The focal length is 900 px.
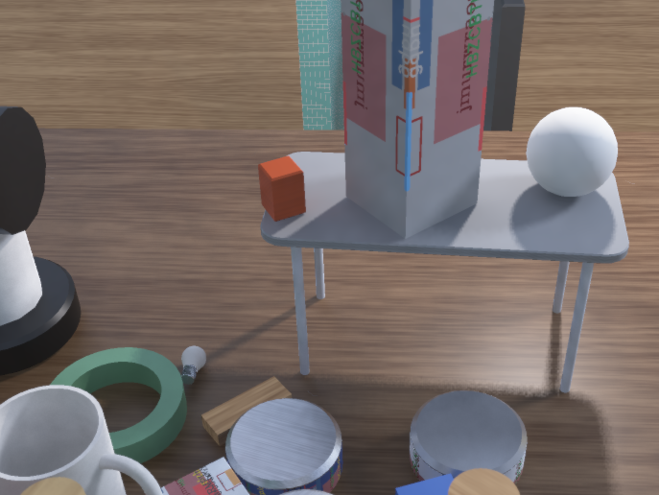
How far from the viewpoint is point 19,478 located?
1.788ft

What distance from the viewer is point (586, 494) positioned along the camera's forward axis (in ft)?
2.111

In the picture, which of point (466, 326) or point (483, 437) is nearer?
point (483, 437)

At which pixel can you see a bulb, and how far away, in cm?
(192, 363), 74.2 cm

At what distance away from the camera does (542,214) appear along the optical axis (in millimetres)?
666

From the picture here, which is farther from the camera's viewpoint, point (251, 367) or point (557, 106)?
point (557, 106)

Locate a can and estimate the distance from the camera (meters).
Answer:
(466, 436), 0.645 meters

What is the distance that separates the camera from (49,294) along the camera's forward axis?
790mm

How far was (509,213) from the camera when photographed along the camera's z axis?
0.668 metres

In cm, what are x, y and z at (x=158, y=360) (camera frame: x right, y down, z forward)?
(-14.0, 9.2, 73.5)

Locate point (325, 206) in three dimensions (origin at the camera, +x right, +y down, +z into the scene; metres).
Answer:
(-0.003, -0.031, 0.683)

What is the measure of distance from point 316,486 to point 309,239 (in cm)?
17.6

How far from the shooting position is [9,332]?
752 millimetres

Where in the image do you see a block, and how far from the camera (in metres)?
[240, 405], 0.707 metres

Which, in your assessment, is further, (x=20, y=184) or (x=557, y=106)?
(x=557, y=106)

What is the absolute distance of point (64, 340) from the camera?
78.1 centimetres

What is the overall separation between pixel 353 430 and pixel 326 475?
73mm

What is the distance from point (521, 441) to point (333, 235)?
0.201 meters

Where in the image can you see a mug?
(53, 442)

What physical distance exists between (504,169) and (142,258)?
37.1 centimetres

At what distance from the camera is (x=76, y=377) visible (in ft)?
2.370
